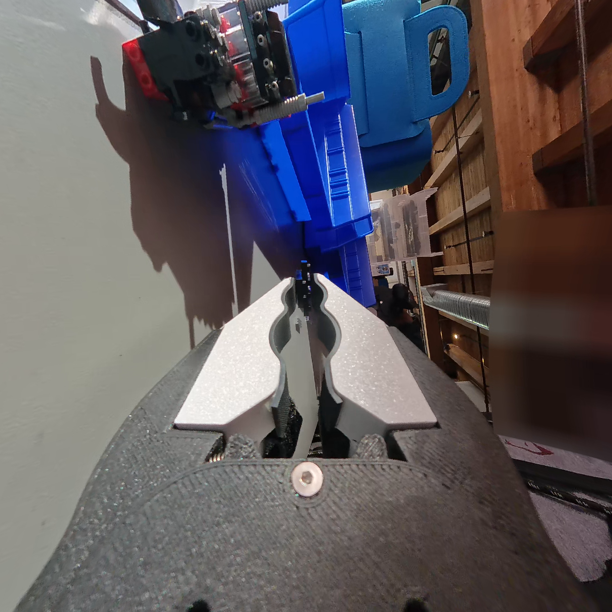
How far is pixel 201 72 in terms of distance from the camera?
0.099 meters

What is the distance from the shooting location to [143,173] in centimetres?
9.9

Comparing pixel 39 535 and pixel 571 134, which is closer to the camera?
pixel 39 535

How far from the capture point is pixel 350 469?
2.04 inches

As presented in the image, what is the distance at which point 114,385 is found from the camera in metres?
0.077

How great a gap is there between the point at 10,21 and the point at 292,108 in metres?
0.103

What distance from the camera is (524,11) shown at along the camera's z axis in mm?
2954

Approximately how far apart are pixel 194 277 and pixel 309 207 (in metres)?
0.223

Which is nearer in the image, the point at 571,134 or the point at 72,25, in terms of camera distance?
the point at 72,25

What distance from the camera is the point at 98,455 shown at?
0.069 meters

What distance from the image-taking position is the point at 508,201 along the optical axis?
320.0 centimetres

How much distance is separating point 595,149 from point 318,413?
403.9 cm

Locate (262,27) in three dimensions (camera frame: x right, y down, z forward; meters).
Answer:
(-0.020, -0.126, 0.116)

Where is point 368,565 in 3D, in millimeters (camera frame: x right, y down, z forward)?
(10, 41, 40)

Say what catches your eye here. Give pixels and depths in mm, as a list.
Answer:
- blue bin (331, 165): 390 mm
- partly built lego model (215, 66): 100 mm

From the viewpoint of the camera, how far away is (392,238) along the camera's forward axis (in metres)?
1.686

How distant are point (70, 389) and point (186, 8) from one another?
0.684 ft

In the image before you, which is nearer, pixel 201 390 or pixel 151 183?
pixel 201 390
